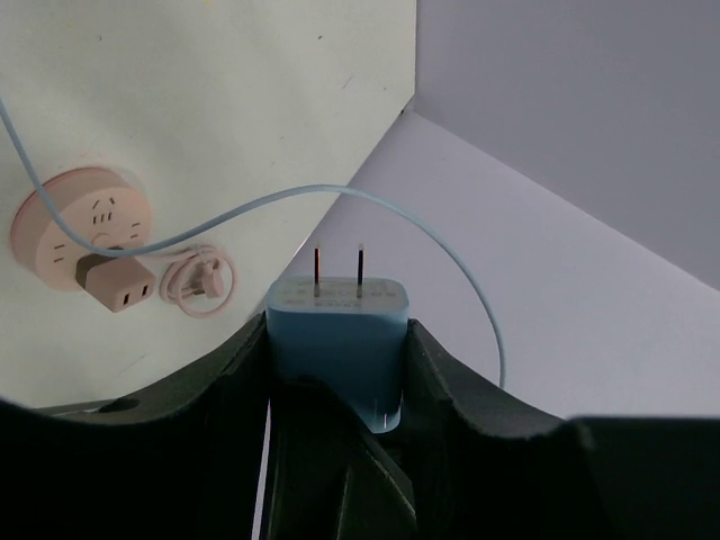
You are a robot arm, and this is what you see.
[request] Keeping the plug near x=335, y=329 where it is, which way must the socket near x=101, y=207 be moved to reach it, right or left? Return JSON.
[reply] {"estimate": "right"}
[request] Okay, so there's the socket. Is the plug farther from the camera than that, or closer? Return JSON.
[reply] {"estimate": "closer"}
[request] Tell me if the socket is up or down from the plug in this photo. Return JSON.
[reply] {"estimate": "up"}
